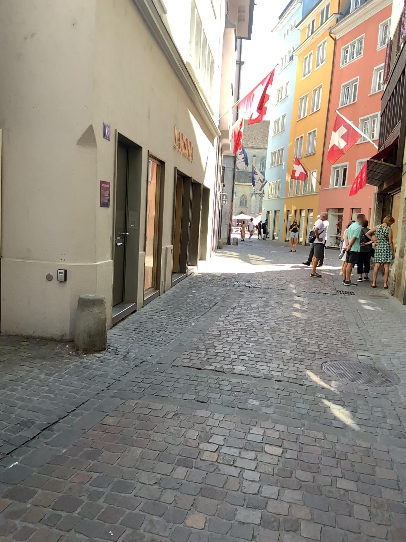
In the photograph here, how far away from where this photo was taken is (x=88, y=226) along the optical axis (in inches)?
187

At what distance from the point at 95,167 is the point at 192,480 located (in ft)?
11.0

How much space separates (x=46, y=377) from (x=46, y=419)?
2.57 feet

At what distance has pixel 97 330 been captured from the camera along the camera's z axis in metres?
4.51

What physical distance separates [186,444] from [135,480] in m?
0.48

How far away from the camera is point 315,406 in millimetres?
3502

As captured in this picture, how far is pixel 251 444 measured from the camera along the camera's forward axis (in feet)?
9.27

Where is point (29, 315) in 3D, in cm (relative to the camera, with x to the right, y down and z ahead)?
(-184, 49, 477)

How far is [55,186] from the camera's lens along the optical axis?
4660mm

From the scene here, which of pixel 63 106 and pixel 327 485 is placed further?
pixel 63 106

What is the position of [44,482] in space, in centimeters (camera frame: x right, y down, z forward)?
(-81, 109, 231)

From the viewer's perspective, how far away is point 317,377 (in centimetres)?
420

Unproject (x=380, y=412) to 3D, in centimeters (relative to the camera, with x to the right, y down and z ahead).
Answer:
(136, 110, 347)

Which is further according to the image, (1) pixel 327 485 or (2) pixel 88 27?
(2) pixel 88 27

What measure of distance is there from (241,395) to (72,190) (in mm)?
2675

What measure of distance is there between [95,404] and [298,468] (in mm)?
1516

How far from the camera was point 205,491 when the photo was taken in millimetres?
2311

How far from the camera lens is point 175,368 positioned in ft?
13.8

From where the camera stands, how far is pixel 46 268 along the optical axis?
4.73m

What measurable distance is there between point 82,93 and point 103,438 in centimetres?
334
